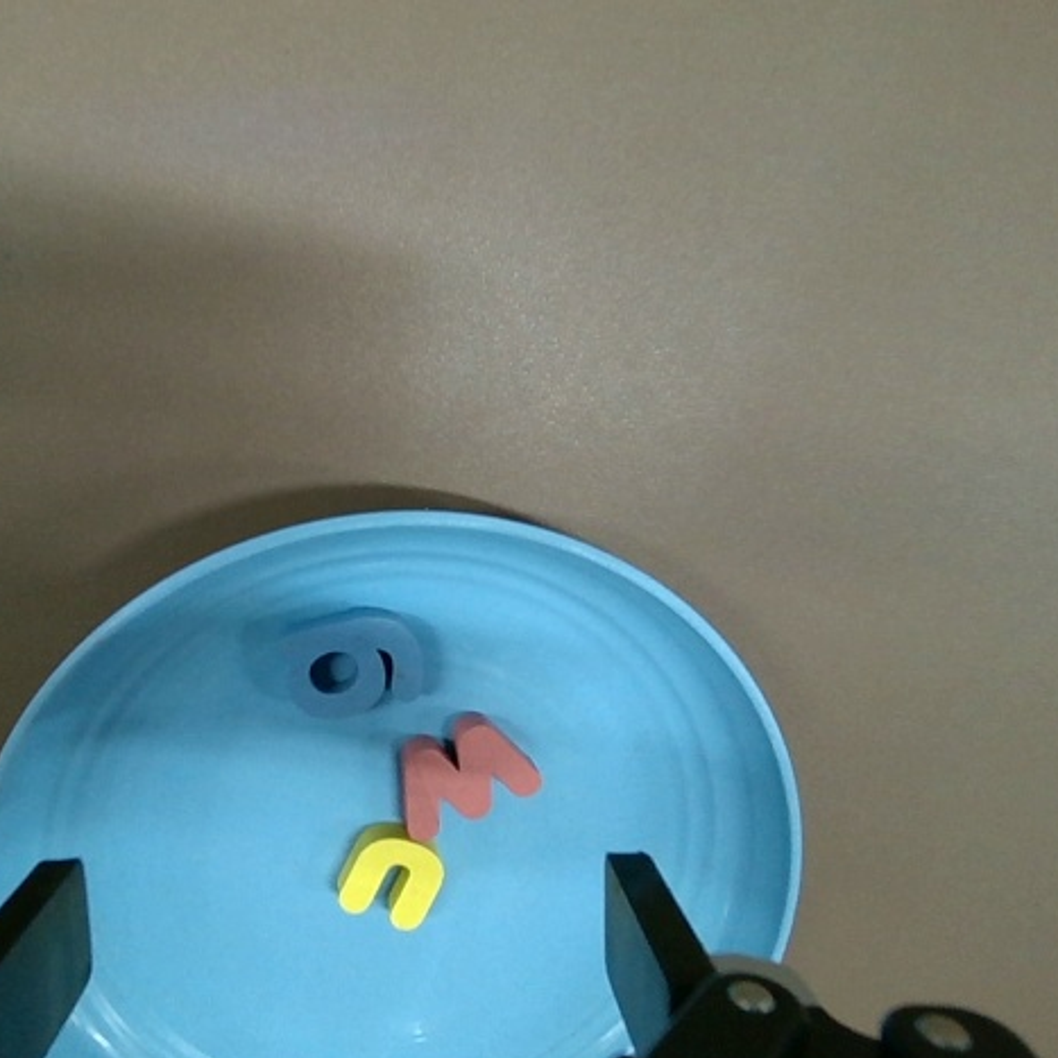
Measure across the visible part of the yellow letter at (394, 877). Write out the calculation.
Physical span ≈ 2.5 cm
Edges: (350, 857), (437, 897)
Span in pixels = √((437 − 350)² + (897 − 857)²) = 96 px
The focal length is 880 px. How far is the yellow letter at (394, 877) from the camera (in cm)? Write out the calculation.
Distance = focal length × physical span ÷ span in pixels = 880 × 2.5 ÷ 96 = 22.9 cm
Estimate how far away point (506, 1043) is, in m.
0.240
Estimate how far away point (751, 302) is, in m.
0.204
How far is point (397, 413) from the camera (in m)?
0.201
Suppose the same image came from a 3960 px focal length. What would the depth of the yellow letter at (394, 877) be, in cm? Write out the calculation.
Distance = focal length × physical span ÷ span in pixels = 3960 × 2.5 ÷ 96 = 103.1 cm
